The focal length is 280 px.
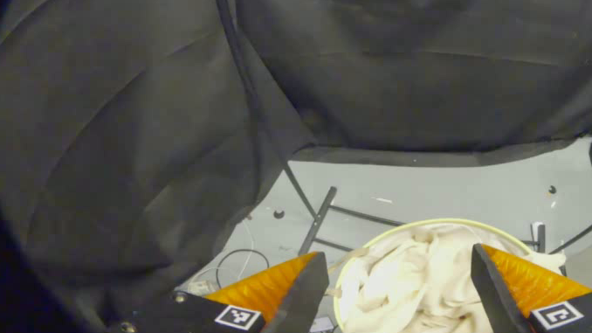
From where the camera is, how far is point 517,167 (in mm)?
1039

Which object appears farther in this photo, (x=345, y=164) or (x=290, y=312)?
(x=345, y=164)

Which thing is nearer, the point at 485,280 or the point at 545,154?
the point at 485,280

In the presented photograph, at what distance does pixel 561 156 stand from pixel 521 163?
0.266m

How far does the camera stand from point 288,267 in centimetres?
17.2

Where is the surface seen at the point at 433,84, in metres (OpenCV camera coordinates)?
(0.511, -0.351, 0.915)

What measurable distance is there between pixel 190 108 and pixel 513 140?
4.575ft

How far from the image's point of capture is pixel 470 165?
1133mm

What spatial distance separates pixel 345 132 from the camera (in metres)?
1.296

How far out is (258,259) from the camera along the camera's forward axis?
119.0 centimetres

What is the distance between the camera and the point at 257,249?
4.011 ft

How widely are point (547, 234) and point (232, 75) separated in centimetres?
148.2

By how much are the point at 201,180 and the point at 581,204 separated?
171.2 centimetres

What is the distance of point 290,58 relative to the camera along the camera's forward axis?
103.9 centimetres

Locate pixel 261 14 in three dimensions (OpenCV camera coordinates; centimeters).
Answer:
(-17.8, -62.3, 91.5)

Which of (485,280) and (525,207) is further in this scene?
(525,207)

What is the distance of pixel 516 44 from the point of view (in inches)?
25.36
